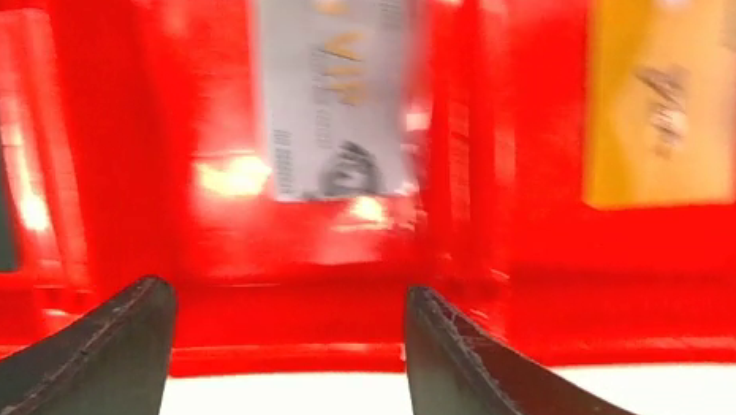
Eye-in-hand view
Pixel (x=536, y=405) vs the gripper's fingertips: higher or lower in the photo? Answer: Lower
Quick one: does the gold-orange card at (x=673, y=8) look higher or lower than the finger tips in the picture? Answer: Higher
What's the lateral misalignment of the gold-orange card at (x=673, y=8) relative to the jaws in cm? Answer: Right: 13.1 cm
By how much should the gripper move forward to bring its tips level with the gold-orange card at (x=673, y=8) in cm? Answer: Roughly 12.7 cm
